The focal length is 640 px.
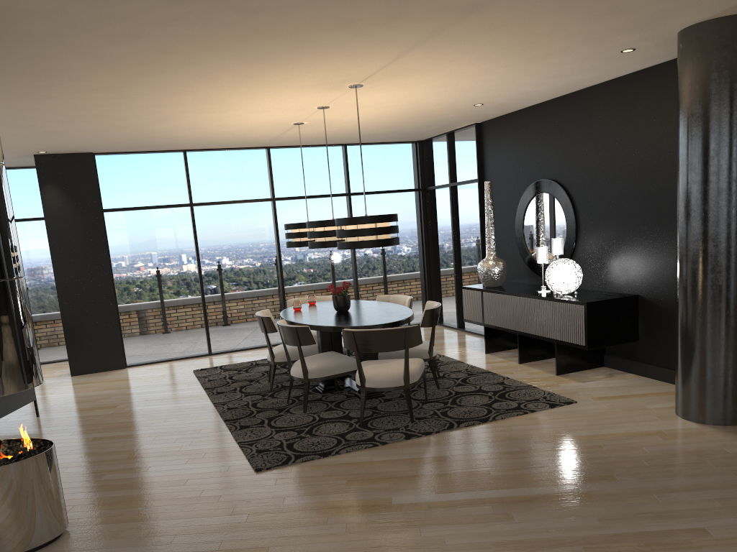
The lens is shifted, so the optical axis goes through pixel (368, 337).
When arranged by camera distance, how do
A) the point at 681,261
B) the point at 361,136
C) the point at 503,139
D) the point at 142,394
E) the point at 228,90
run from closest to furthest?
the point at 681,261
the point at 228,90
the point at 142,394
the point at 503,139
the point at 361,136

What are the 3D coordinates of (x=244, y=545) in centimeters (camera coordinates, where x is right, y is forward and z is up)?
(-66, 337, -111)

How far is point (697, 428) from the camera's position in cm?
451

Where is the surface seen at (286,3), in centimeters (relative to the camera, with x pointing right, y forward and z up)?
(-41, 319, 167)

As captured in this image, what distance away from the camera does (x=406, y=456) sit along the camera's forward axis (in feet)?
14.6

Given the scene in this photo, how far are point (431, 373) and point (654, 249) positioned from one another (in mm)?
2435

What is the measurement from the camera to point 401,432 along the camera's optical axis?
490 cm

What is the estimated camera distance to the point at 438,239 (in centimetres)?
935

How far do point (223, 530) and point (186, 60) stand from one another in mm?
2922

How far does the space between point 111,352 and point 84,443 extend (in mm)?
3091

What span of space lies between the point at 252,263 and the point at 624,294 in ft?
16.2

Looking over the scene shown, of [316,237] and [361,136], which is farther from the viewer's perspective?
[361,136]

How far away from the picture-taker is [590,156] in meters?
6.21

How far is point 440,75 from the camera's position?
5.08m

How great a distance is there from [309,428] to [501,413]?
156 cm

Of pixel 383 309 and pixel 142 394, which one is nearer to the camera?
pixel 383 309

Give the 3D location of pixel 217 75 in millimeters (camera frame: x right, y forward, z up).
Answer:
(-1069, 4504, 1858)

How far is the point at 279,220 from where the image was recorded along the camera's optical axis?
8.82m

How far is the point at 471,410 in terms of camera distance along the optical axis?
17.4 ft

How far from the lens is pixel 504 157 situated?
755 cm

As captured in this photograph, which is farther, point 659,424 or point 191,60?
point 659,424

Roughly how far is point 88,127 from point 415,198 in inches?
189

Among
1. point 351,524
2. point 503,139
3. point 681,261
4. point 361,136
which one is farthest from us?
point 361,136
